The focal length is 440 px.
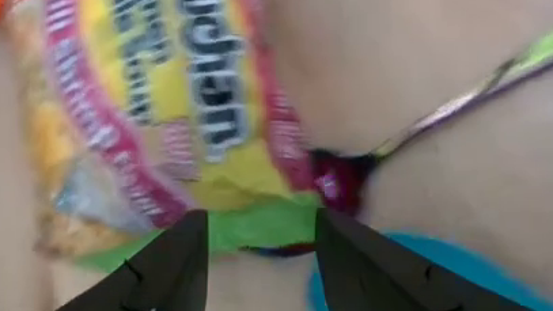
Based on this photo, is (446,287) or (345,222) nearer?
(446,287)

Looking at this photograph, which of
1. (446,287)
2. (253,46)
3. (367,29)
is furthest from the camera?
(367,29)

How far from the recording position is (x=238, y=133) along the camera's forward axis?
114 mm

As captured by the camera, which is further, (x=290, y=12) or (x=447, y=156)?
(x=290, y=12)

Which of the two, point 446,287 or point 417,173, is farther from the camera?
point 417,173

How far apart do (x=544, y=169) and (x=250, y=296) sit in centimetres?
9.1

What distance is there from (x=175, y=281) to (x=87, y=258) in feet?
0.311

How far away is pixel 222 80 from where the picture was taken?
0.380 ft

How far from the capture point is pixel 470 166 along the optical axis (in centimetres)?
12.5

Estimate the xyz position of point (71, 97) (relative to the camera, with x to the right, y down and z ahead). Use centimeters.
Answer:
(-6.4, -1.8, 12.9)

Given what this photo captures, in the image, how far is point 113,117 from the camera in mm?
122

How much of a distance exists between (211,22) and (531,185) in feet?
0.305

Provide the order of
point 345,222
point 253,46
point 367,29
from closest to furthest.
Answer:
1. point 345,222
2. point 253,46
3. point 367,29

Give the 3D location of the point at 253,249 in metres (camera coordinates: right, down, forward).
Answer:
(-0.008, 0.031, 0.148)

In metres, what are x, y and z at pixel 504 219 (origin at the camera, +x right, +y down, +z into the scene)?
(0.058, 0.016, 0.121)

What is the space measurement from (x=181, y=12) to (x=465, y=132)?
8.5cm

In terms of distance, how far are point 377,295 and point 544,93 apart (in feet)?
0.257

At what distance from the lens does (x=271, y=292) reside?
0.144 m

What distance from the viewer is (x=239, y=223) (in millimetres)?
123

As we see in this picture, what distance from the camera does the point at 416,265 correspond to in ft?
0.255

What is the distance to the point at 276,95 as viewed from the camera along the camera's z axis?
12.1 cm

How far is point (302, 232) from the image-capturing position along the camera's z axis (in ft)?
0.408
